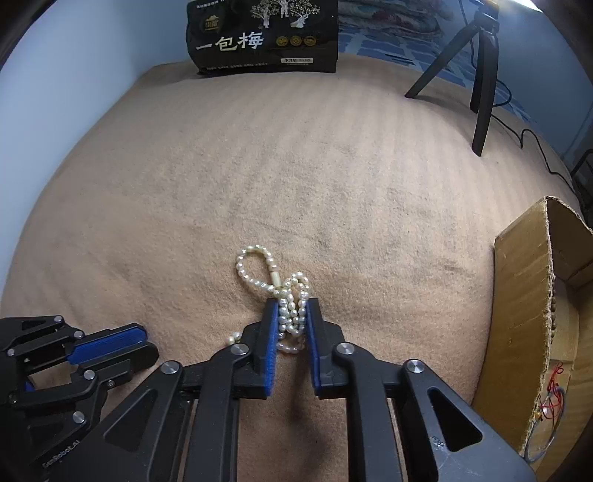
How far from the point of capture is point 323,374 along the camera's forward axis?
0.228 feet

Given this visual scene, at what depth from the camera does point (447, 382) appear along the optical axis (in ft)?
0.294

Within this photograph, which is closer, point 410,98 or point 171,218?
point 171,218

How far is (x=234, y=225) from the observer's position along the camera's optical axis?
0.146 m

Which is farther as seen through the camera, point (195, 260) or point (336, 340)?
point (195, 260)

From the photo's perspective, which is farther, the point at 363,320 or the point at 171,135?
the point at 171,135

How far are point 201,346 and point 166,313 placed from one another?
32mm

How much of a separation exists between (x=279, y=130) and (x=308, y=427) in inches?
8.80

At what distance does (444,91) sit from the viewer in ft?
0.780

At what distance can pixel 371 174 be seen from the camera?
0.158 m

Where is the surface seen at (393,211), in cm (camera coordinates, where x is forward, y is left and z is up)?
(14.2, -6.8, 2.4)

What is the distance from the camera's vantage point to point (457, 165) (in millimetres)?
162

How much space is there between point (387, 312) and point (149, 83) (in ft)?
1.865

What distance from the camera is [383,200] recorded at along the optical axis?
0.482ft

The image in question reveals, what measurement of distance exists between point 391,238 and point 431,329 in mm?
61

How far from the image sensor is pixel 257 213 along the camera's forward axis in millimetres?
149

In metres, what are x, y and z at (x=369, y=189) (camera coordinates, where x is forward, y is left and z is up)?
(0.152, -0.055, 0.041)

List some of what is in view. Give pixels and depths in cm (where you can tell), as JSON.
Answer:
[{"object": "cardboard box", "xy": [519, 315]}, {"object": "tan blanket", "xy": [297, 178], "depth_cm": 16.0}]
